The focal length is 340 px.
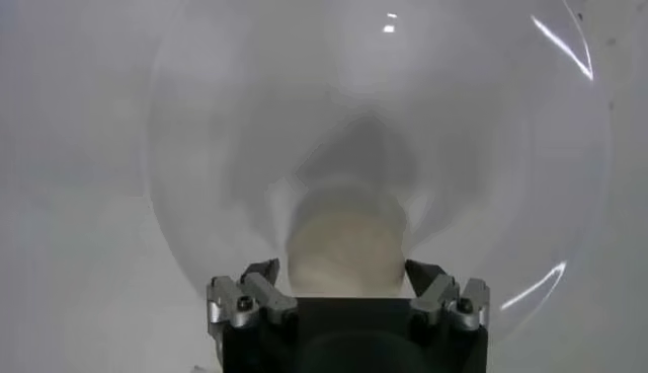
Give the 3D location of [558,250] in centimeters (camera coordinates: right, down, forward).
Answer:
(17.2, 4.5, 24.8)

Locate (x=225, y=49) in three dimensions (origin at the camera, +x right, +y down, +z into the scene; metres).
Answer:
(-0.070, -0.097, 0.229)

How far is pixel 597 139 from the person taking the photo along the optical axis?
0.801 feet

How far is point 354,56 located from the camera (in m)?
0.24

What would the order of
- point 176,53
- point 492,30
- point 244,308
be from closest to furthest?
point 244,308, point 176,53, point 492,30

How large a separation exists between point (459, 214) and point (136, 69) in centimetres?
25.9

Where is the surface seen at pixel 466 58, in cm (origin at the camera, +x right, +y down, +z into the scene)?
(10.1, -9.6, 24.3)

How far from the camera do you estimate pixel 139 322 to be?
0.809 feet

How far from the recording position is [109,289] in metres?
0.24

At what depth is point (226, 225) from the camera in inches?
9.51

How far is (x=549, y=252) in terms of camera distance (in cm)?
24.9

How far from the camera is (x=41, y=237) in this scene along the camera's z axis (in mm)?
243

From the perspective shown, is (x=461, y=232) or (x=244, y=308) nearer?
(x=244, y=308)

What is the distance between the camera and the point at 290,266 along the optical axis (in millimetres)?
257

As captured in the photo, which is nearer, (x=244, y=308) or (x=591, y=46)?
(x=244, y=308)

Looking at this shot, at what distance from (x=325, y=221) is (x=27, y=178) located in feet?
0.71

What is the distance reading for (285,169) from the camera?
0.24 meters

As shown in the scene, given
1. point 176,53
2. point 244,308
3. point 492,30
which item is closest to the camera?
point 244,308

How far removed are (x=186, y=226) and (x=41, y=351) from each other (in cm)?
14.3

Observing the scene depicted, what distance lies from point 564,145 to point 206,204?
0.27 m

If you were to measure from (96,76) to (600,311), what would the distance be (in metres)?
0.42

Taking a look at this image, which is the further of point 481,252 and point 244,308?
point 481,252

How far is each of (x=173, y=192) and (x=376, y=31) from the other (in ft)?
0.60
